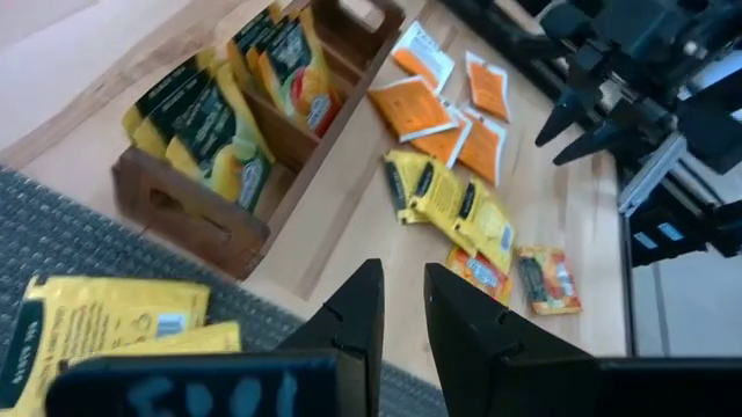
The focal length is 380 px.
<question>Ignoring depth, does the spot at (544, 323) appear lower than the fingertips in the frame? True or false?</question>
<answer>True.</answer>
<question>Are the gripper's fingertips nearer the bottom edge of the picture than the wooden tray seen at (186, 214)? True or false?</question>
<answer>True.</answer>
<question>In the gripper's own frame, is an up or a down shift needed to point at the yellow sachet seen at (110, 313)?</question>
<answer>Move the gripper down.</answer>
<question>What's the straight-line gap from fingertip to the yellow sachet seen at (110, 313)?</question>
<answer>15.6 cm, roughly.</answer>
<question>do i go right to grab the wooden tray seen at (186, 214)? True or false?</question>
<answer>False.</answer>
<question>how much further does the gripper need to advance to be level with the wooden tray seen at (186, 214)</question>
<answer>Around 7.2 cm forward.</answer>
